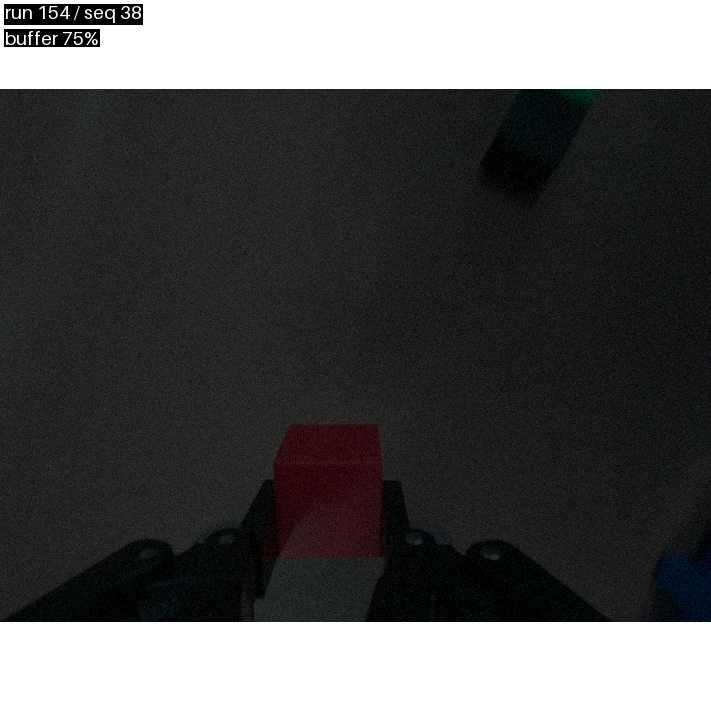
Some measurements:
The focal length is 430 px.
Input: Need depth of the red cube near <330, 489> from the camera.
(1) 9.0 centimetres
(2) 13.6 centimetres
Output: 2
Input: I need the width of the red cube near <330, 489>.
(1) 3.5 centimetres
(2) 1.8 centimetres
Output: 1
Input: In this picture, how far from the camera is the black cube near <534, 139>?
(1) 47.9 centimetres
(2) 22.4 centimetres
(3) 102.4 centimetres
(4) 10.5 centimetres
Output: 2
